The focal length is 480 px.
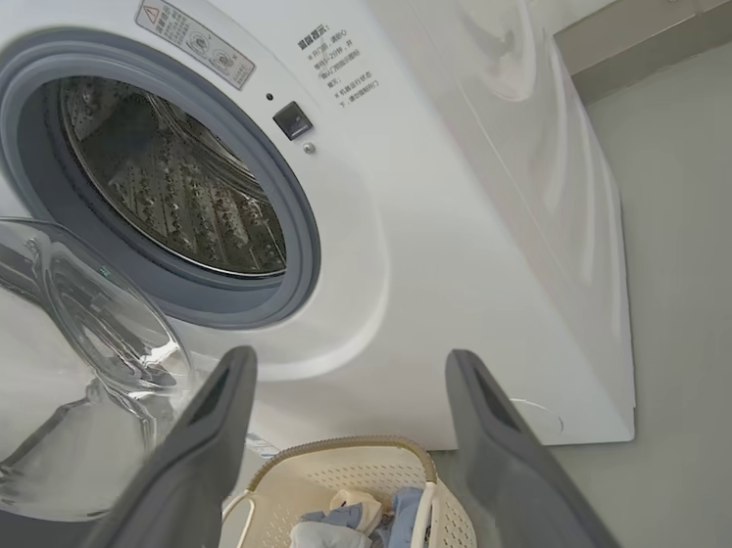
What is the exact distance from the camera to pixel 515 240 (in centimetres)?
32.8

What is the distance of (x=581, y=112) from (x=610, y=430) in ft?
1.396

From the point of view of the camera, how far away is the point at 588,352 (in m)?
0.396

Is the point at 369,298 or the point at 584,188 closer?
the point at 369,298

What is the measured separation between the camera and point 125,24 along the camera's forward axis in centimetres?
29.8

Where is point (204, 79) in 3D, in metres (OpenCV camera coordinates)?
(-0.110, -0.132, 0.319)

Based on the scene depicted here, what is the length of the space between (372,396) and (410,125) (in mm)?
330

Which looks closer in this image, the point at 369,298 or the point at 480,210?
the point at 480,210

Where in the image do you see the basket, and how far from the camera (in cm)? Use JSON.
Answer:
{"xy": [338, 479], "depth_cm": 58.3}

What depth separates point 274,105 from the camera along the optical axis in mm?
316

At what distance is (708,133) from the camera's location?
0.705 m

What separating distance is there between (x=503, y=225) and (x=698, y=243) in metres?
0.420

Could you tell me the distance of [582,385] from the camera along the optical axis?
0.407 meters

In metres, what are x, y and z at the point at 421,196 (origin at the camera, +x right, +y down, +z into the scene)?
(0.036, -0.051, 0.315)

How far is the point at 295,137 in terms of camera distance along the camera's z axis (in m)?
0.329

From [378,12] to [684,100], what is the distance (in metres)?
0.743

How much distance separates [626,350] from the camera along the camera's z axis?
515 mm

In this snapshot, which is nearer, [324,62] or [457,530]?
[324,62]
